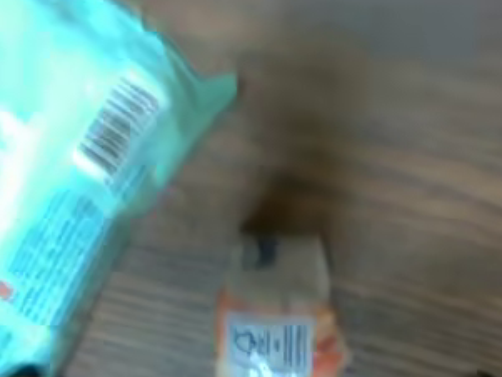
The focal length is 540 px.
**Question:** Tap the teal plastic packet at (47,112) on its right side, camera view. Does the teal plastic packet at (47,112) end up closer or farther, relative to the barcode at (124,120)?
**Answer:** Farther

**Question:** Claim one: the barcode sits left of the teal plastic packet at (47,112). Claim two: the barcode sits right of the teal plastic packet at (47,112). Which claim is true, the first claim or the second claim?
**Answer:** The second claim

